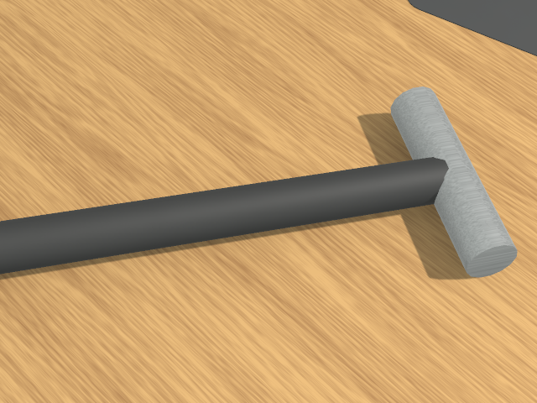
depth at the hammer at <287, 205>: 46.9 cm
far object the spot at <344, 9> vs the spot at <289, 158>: the spot at <344, 9>
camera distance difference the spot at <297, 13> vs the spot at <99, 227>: 14.8 cm
